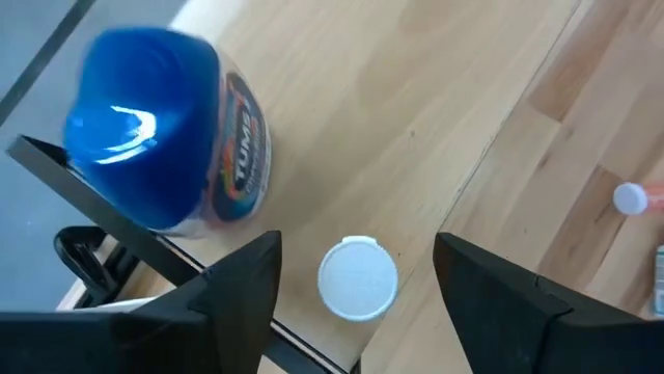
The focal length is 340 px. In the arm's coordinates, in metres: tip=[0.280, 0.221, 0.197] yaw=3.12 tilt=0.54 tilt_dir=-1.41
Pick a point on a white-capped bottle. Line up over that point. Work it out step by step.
White-capped bottle: at (358, 277)
Going straight down, the gripper lands at: (365, 248)
Gap right in the picture ≈ -0.002 m
Gap up in the picture ≈ -0.010 m
Picture right, in the arm's axes = (cos(yaw), sin(yaw)) = (cos(3.12), sin(3.12)) = (-1.000, 0.022)
Picture up, in the arm's axes = (-sin(yaw), cos(yaw)) = (-0.022, -1.000)
Move = gap right · picture right + gap up · picture up = -0.002 · (-1.000, 0.022) + (-0.010) · (-0.022, -1.000) = (0.002, 0.010) m
Goal = tip + move = (0.280, 0.221) + (0.002, 0.010) = (0.282, 0.231) m
Length of the move = √(0.002² + 0.010²) = 0.010 m
Lined up before the move (within 0.02 m)? 0.010 < 0.02, so yes
